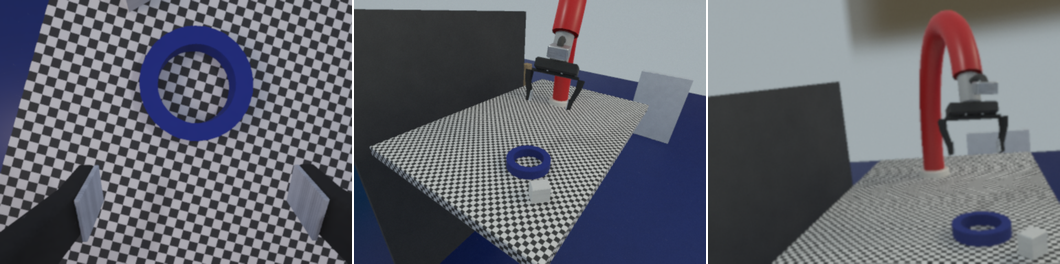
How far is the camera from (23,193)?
0.819 ft

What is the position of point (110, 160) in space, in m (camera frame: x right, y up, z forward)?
(-0.068, -0.030, 0.255)

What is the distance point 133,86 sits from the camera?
255 mm

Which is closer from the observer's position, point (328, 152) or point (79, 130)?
point (79, 130)

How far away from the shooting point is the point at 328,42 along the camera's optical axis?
270 millimetres

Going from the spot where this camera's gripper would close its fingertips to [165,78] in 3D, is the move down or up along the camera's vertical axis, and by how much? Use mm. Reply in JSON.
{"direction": "up", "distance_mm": 81}

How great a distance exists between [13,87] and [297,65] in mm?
1195

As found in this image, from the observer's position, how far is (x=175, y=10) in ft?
0.842

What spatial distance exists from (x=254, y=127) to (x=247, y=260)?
145 millimetres

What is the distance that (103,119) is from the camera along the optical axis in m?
0.254

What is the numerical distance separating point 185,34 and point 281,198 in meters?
0.201

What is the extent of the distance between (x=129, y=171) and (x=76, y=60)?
0.126m

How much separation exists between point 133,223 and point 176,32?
0.197 meters

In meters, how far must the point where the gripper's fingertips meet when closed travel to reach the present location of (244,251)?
0.194

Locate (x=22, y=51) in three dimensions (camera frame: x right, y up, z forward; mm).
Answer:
(-683, 356, 1094)

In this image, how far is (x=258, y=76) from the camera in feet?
0.869

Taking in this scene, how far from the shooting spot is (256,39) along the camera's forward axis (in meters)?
0.264

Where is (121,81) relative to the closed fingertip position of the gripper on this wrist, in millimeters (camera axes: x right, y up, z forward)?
(-65, 77, 136)

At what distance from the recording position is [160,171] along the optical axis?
259mm

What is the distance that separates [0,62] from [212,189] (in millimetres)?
1215

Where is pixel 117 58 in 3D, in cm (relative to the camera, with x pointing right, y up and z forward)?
(-6.0, 7.6, 25.3)

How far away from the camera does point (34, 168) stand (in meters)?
0.250

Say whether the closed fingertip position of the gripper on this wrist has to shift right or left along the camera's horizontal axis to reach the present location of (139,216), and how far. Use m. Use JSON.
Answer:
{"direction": "left", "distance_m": 0.048}
